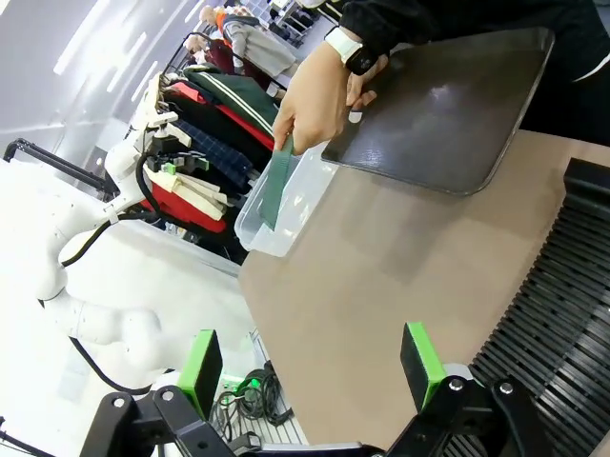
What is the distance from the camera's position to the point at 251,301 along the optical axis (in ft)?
2.983

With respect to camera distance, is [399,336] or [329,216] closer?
[399,336]

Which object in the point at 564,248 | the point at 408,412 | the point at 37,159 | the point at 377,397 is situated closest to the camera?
the point at 564,248

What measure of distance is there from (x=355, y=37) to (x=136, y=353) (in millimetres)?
852

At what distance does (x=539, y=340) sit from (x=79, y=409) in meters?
2.831

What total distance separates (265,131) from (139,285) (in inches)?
45.01

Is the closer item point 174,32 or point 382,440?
point 382,440

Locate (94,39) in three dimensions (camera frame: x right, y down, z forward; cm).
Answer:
(-222.9, -207.8, 272.2)

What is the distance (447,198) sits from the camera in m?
0.503

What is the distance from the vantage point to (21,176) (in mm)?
1500

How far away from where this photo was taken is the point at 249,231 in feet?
3.073

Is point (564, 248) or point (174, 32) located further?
point (174, 32)

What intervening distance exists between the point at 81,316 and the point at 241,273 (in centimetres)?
49.7

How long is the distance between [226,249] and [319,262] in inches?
77.19

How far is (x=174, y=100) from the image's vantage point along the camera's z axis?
5.562 ft

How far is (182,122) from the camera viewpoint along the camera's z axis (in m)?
1.710

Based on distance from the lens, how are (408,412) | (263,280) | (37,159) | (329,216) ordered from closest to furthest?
(408,412) → (329,216) → (263,280) → (37,159)

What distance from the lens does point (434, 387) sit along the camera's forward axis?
0.347 feet

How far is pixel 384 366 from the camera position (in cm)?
46.0

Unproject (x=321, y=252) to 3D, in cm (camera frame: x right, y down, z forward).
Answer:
(3.3, 3.5, 73.1)

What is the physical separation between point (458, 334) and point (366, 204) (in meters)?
0.351

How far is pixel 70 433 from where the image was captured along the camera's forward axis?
6.563ft

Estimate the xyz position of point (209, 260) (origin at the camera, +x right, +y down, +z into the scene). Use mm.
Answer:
(-662, 166, 2295)
